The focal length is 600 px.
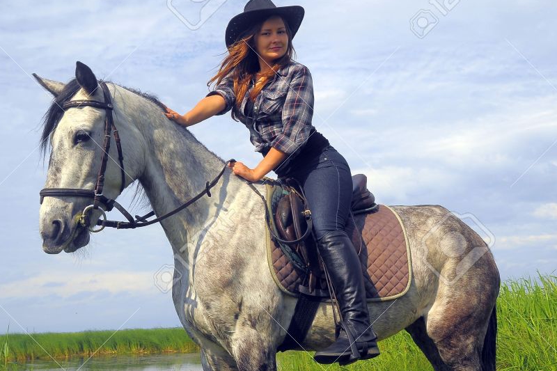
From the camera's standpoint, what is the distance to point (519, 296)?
7980 mm

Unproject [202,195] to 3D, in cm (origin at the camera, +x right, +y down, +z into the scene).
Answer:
(-52, 7, 418)

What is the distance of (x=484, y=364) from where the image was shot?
4.92 meters

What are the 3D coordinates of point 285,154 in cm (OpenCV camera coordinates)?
(5, -22, 426)

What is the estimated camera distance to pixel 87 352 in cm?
2167

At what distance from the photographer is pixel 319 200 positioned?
4.25 m

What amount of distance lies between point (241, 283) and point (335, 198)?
91 centimetres

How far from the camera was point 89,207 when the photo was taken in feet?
12.2

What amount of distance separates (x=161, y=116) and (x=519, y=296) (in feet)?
19.1

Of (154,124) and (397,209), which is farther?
(397,209)

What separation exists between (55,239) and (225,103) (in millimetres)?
1595

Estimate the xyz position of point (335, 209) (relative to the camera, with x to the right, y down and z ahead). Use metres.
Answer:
(0.41, 0.17, 4.26)

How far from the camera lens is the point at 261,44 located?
15.2 feet

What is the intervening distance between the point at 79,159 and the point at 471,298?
3067 millimetres

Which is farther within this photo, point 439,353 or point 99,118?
point 439,353

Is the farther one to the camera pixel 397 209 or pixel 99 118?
pixel 397 209

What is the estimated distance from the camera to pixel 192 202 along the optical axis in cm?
418

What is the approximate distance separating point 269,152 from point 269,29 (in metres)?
0.99

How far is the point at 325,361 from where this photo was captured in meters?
3.97

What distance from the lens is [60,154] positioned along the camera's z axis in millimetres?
3766

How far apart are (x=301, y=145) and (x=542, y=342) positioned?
399 cm
